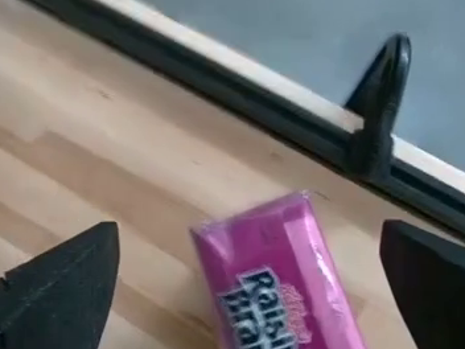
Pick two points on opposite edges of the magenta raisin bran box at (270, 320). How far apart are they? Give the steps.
Actual size ≈ 5.2 cm
Endpoints: (222, 337), (344, 295)
Apparent size = sqrt((344 - 222)^2 + (337 - 295)^2) = 129 px
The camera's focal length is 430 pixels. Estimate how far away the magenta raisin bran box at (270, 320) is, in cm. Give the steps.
Distance = focal length * actual size / apparent size = 430 * 5.2 / 129 = 17.3 cm
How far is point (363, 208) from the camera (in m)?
0.268
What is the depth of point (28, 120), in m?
0.282
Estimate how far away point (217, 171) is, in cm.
27.4
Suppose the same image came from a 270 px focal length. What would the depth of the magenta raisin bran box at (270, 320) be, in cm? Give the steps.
Distance = focal length * actual size / apparent size = 270 * 5.2 / 129 = 10.9 cm
